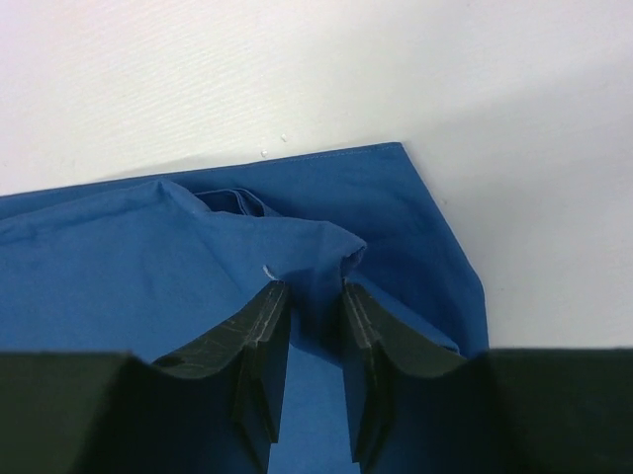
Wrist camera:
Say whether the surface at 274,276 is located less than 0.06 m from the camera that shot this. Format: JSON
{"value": false}
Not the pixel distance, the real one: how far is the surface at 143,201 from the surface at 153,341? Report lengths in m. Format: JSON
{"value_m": 0.072}
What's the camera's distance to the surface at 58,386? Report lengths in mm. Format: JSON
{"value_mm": 31}
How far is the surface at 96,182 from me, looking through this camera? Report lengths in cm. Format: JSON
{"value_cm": 20.7}
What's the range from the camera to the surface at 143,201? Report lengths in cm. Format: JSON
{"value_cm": 19.1}
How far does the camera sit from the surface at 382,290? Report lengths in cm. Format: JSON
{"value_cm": 18.0}
